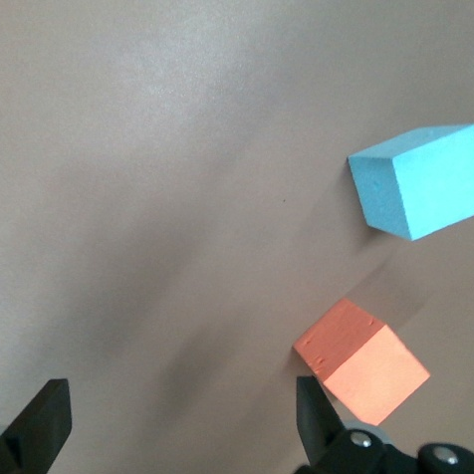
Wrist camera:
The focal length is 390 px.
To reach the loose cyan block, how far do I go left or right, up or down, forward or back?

15.0 centimetres right, 8.8 centimetres up, 9.3 centimetres forward.

